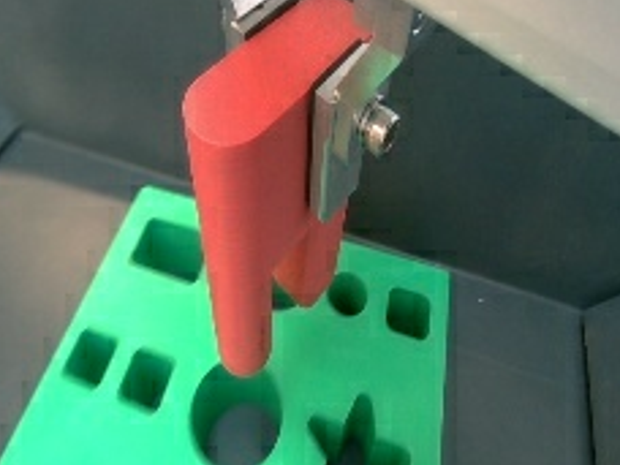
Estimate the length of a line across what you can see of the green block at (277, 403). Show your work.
Real span ≈ 23.6 cm
Opposite edges: (35, 392), (443, 412)
Span in the image = √((443 - 35)² + (412 - 392)²) = 408 px
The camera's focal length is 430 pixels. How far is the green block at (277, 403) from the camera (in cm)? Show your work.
Depth = focal length × real span / span in the image = 430 × 23.6 / 408 = 24.9 cm
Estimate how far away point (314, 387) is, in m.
0.25
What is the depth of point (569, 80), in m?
0.07
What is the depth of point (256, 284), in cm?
13.8
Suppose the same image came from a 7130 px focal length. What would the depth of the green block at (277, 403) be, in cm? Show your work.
Depth = focal length × real span / span in the image = 7130 × 23.6 / 408 = 412.4 cm
